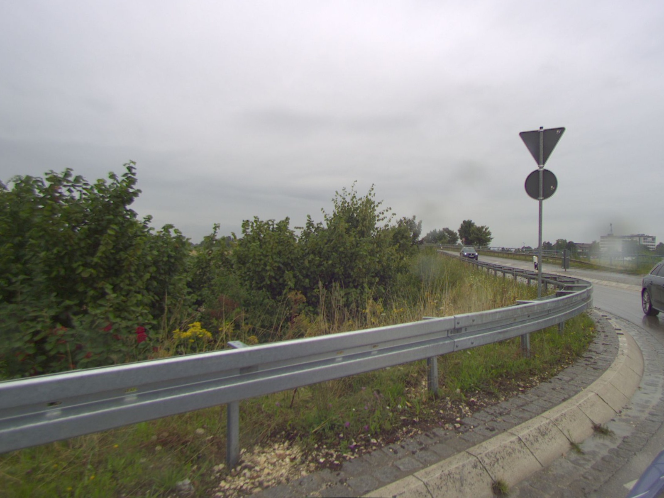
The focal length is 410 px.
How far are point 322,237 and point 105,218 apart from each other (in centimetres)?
518

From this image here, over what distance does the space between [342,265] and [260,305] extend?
6.38 ft

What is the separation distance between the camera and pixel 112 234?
5900 millimetres

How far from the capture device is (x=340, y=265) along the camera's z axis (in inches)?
339

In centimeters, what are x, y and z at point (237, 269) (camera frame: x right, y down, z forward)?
(-195, 42, 862)

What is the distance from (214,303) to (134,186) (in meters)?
2.47

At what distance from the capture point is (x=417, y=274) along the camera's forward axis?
1251cm

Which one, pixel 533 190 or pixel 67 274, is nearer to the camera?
pixel 67 274

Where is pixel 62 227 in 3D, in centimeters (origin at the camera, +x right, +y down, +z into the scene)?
(-341, -26, 534)

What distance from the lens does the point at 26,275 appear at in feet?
16.2

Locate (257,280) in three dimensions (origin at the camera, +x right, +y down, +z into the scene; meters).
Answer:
(-1.47, 0.61, 8.32)

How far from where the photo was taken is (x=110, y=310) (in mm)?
5519

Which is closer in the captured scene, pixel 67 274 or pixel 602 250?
pixel 67 274

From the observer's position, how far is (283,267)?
8.36 meters

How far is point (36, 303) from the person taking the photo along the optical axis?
5.08 metres

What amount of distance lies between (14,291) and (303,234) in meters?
5.74

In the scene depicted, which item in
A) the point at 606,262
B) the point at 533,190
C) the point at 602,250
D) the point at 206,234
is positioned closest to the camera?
the point at 533,190

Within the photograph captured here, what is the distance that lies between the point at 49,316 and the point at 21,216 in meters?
1.59

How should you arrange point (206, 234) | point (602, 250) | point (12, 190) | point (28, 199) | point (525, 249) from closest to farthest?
point (28, 199)
point (12, 190)
point (206, 234)
point (602, 250)
point (525, 249)

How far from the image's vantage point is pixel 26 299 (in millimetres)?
4947

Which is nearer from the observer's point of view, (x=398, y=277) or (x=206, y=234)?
(x=206, y=234)

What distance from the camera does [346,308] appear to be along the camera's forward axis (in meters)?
8.39

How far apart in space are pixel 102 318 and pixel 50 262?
3.03 feet
